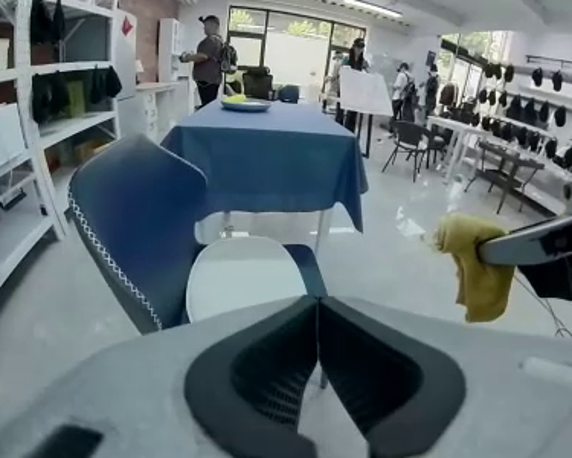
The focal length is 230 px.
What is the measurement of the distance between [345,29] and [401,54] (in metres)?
1.54

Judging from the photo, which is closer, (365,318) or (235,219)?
(365,318)

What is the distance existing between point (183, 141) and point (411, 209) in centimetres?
190.9

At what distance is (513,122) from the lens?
216.2 cm

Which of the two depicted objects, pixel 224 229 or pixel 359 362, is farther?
pixel 224 229

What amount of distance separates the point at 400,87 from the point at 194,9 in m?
4.95

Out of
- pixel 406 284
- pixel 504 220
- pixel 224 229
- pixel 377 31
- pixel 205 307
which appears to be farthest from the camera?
pixel 377 31

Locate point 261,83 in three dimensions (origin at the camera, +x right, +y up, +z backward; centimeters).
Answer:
(-50.7, 261.9, -366.3)

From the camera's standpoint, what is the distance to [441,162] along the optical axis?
3.12 m

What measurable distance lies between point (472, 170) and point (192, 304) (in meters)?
3.87

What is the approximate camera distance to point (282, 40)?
424.0 centimetres

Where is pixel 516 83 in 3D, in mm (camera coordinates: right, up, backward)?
(3431, 2039, -1970)

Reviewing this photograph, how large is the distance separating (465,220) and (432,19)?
5777 millimetres

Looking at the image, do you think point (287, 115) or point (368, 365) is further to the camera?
point (287, 115)

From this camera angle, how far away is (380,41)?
158.92 inches

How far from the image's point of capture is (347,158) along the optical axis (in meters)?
0.77

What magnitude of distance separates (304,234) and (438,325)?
1.50m

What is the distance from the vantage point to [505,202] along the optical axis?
2204mm

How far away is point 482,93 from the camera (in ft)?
8.37

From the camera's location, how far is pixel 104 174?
0.34 metres

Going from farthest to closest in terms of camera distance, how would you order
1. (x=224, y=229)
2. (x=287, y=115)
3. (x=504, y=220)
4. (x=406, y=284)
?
(x=504, y=220) > (x=224, y=229) > (x=406, y=284) > (x=287, y=115)

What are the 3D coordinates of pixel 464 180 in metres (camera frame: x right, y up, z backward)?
(2.534, 0.601, -2.651)

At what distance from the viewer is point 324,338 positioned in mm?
107
